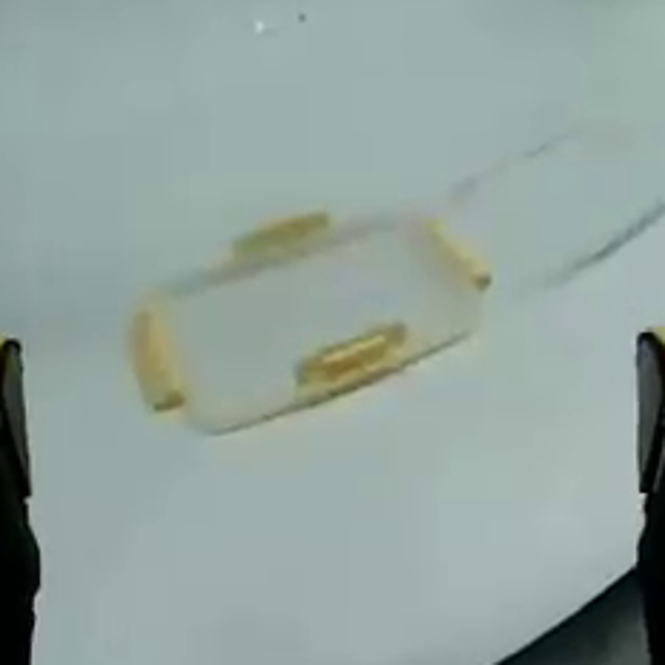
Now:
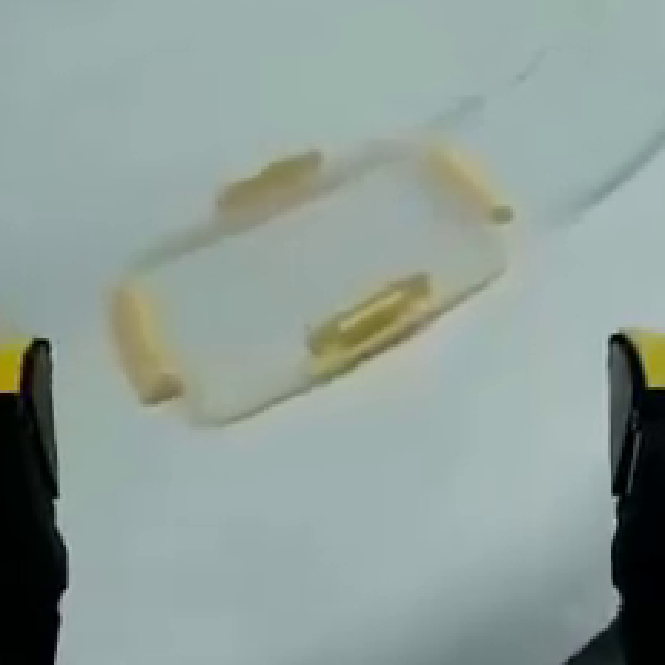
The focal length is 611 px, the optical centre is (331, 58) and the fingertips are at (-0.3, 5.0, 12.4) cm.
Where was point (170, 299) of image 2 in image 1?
[180, 325]
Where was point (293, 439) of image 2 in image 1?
[276, 452]
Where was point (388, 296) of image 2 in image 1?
[369, 340]
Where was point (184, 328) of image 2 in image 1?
[191, 350]
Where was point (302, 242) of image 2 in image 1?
[303, 288]
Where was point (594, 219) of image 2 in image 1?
[574, 286]
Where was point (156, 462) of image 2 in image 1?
[158, 462]
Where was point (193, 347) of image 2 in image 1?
[197, 367]
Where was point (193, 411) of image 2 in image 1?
[194, 420]
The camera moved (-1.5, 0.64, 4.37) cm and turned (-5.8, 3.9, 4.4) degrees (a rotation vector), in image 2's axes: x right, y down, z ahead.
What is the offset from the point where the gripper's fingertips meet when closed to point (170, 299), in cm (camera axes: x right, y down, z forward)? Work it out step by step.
Match in image 1: (180, 325)
Lens distortion: too large to triangulate
Depth: about 27.9 cm
Right of the camera: about -8.0 cm
Down from the camera: about 12.0 cm
Offset = (right, down, depth) - fingertips = (-8.0, 12.0, 27.9) - (-0.3, 5.0, 12.4) = (-7.7, 7.0, 15.5) cm
Between the fingers? no
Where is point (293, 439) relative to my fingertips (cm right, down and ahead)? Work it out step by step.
Match in image 1: (276, 452)
Lens distortion: too large to triangulate
Depth: about 21.7 cm
Right of the camera: about -1.6 cm
Down from the camera: about 15.8 cm
Offset = (right, down, depth) - fingertips = (-1.6, 15.8, 21.7) - (-0.3, 5.0, 12.4) = (-1.3, 10.8, 9.3) cm
Between the fingers? no
